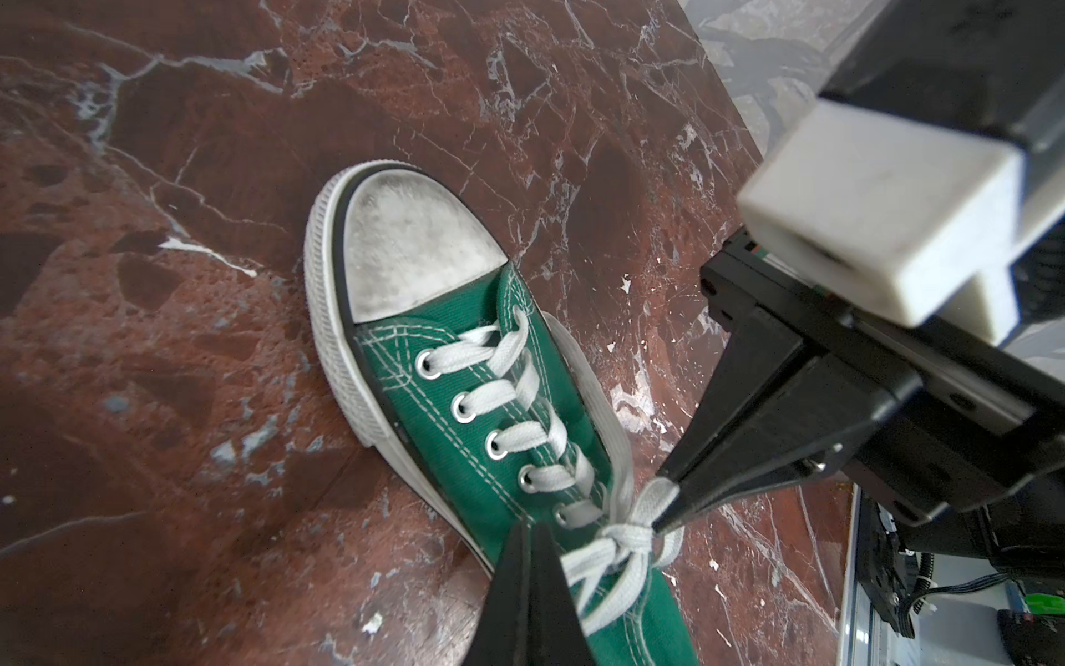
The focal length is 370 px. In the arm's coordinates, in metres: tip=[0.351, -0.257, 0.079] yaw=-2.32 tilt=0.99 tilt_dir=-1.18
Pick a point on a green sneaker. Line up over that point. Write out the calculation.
Green sneaker: pixel (463, 382)
Where the gripper would land: (459, 536)
Error right in the image ≈ -0.007 m
Error up in the image ≈ 0.046 m
Image right, in the arm's axes = (cos(yaw), sin(yaw)) = (cos(-2.32), sin(-2.32)) = (-0.681, -0.732)
Image up, in the arm's axes = (-sin(yaw), cos(yaw)) = (0.732, -0.681)
Move = error right × image right + error up × image up = -0.007 × (-0.681, -0.732) + 0.046 × (0.732, -0.681) = (0.038, -0.026) m
Target = tip + move = (0.351, -0.257) + (0.038, -0.026) = (0.389, -0.283) m
Distance to move = √(0.038² + (-0.026)²) = 0.046 m
Lined up before the move (within 0.02 m)? 0.046 ≥ 0.02, so no
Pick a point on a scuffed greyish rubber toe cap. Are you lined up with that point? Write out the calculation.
Scuffed greyish rubber toe cap: pixel (419, 248)
Where the gripper would land: (459, 536)
Error right in the image ≈ -0.029 m
Error up in the image ≈ 0.087 m
Image right, in the arm's axes = (cos(yaw), sin(yaw)) = (cos(-2.32), sin(-2.32)) = (-0.681, -0.732)
Image up, in the arm's axes = (-sin(yaw), cos(yaw)) = (0.732, -0.681)
Move = error right × image right + error up × image up = -0.029 × (-0.681, -0.732) + 0.087 × (0.732, -0.681) = (0.083, -0.038) m
Target = tip + move = (0.351, -0.257) + (0.083, -0.038) = (0.434, -0.295) m
Distance to move = √(0.083² + (-0.038)²) = 0.091 m
Lined up (within 0.02 m)? 0.091 ≥ 0.02, so no
